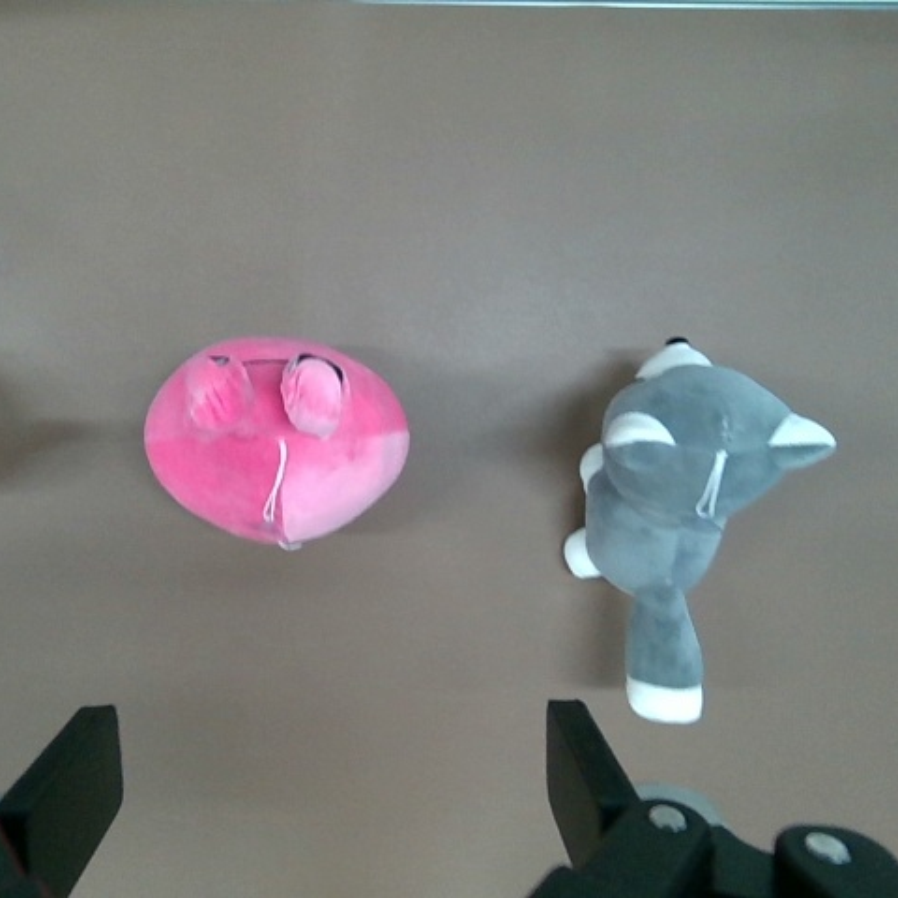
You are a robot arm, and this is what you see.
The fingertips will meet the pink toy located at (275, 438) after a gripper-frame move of 2.1 inches to the left, 1.3 inches up and 11.8 inches forward.
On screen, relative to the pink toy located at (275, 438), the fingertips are lower.
